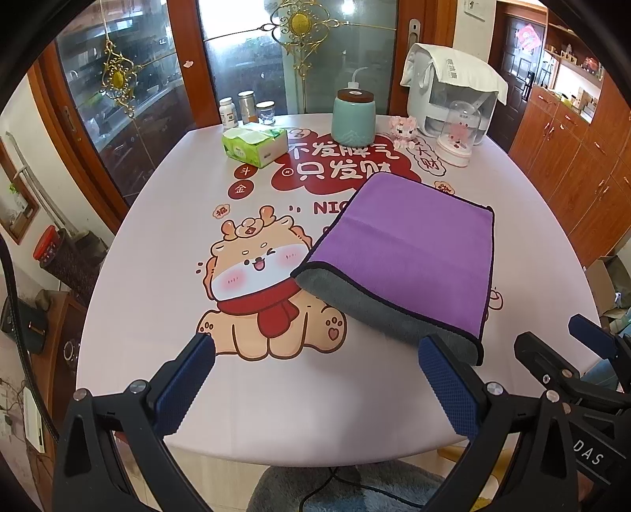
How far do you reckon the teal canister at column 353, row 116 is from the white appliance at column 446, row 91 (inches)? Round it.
12 in.
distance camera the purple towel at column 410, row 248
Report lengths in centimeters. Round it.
37 cm.
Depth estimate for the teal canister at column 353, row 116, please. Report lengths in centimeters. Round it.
48 cm.
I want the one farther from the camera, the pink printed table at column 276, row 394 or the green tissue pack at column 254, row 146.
The green tissue pack.
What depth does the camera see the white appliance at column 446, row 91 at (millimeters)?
457 mm.
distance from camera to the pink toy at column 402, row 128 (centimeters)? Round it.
51 cm.
